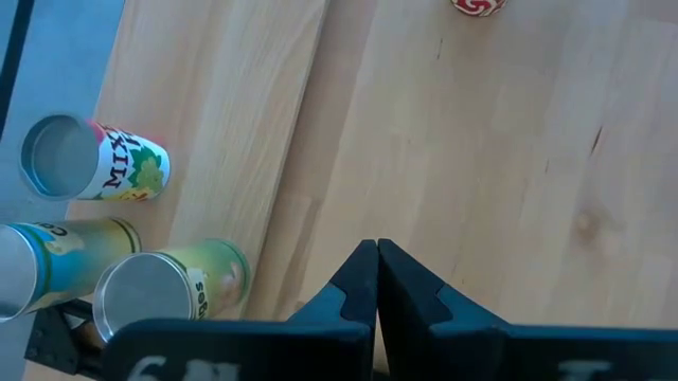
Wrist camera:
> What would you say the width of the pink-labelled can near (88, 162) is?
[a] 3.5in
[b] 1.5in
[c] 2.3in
c
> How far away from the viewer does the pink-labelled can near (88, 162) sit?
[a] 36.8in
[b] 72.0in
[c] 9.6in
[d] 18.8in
c
